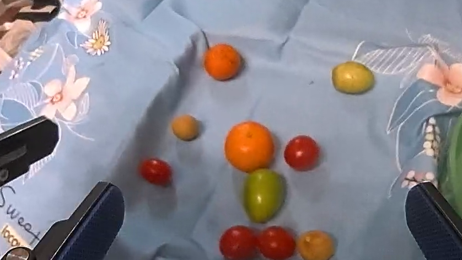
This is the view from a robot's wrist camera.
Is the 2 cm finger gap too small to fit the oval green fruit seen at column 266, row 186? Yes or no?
yes
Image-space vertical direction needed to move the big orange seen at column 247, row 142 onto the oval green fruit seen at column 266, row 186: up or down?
down
